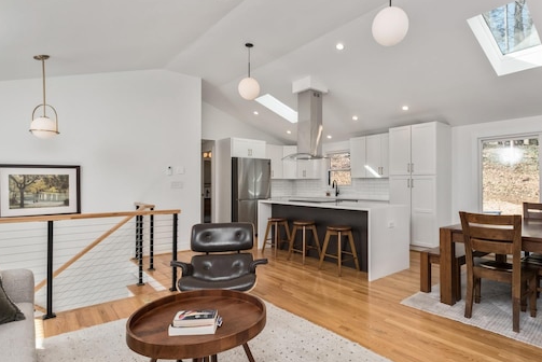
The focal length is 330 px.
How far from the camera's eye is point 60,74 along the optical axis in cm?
507

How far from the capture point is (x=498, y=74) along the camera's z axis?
4.03 meters

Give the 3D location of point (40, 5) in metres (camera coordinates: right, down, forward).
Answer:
(-1.80, -1.37, 2.83)

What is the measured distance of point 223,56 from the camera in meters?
5.16

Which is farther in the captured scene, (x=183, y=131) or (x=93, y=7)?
(x=183, y=131)

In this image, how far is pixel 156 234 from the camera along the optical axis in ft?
19.0

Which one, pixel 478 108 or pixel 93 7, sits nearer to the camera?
pixel 93 7

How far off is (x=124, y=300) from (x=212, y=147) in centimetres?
459

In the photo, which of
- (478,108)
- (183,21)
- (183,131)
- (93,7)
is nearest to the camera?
(93,7)

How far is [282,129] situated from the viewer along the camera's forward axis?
7.70 meters

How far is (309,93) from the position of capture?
17.8ft

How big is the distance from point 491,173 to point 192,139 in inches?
202

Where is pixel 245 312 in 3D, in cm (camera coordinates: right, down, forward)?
(-15, 77, 195)

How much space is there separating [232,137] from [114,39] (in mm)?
3831

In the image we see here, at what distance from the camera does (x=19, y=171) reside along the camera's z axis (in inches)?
194

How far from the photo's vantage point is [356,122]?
6.45 m

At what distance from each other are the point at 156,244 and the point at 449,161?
5.24 meters

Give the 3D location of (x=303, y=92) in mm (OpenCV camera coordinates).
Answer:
(550, -1463, 5526)

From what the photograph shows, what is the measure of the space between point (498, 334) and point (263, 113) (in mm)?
5816

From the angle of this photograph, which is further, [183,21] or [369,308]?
[183,21]

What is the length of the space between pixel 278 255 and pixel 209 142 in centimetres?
349

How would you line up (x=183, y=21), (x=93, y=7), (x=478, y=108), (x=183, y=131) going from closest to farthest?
(x=93, y=7)
(x=183, y=21)
(x=478, y=108)
(x=183, y=131)

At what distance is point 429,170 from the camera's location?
538 cm
